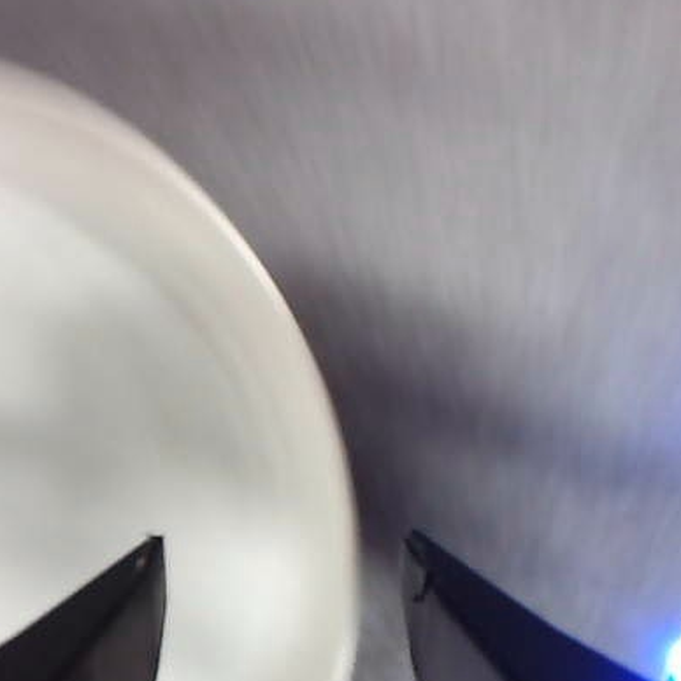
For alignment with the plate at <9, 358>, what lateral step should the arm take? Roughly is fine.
65 mm to the left

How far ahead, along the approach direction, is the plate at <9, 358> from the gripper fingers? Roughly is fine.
64 mm

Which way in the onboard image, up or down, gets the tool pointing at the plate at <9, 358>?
Up

